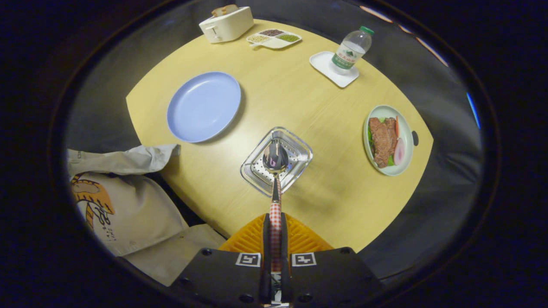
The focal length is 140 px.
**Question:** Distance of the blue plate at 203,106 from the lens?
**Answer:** Roughly 314 millimetres

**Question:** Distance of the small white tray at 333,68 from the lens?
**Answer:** Roughly 296 millimetres

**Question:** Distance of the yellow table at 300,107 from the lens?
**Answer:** Roughly 312 millimetres

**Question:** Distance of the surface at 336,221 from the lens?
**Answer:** Roughly 296 millimetres

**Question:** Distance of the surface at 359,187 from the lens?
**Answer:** Roughly 299 millimetres

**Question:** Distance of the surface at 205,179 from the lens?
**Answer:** Roughly 315 millimetres

